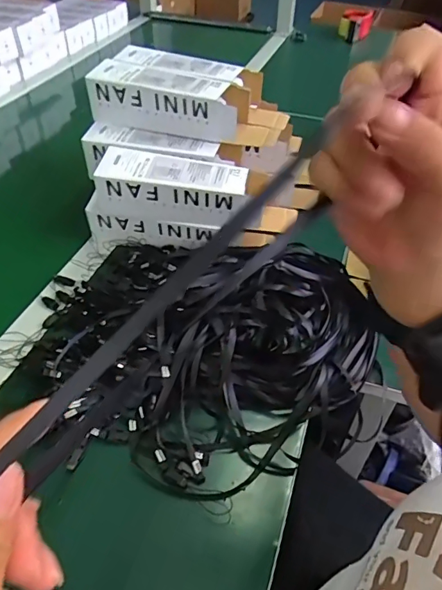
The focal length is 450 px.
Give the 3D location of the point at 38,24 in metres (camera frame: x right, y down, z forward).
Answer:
(-0.406, -0.603, 1.011)

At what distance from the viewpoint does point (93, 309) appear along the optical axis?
20.17 inches

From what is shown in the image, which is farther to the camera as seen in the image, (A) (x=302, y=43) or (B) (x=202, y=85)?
(A) (x=302, y=43)

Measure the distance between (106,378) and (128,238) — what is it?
0.223m

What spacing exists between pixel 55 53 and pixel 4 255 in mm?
519

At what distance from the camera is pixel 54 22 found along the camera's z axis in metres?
1.082

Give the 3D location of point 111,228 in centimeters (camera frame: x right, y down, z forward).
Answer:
(-14.2, -8.7, 59.2)

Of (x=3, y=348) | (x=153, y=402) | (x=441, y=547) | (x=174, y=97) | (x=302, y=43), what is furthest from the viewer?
(x=302, y=43)

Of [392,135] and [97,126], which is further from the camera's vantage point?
[97,126]

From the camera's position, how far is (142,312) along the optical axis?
0.492 meters

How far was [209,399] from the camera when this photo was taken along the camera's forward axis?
1.450ft

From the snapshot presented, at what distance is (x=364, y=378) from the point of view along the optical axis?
0.475 m

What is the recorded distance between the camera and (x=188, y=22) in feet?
4.623

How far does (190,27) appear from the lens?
1425 millimetres

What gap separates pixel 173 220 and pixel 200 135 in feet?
0.396

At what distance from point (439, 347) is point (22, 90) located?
43.43 inches

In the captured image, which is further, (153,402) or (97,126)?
(97,126)

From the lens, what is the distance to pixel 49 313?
519 mm

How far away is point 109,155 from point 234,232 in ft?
0.581

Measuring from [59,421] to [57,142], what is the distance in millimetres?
898

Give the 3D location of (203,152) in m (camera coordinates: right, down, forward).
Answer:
(-0.022, -0.179, 0.570)

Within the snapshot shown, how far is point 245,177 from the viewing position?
21.68 inches

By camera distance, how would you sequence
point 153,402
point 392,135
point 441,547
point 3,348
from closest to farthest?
1. point 392,135
2. point 441,547
3. point 153,402
4. point 3,348
